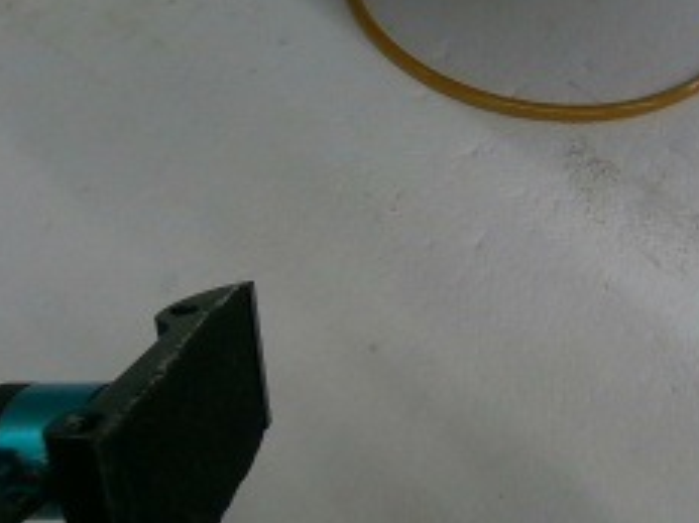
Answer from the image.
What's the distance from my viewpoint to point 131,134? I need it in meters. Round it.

around 0.22 m

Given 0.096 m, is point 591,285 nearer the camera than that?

no

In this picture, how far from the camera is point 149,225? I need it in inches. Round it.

around 8 in

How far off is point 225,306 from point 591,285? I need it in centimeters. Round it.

around 12 cm

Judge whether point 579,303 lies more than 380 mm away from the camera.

no

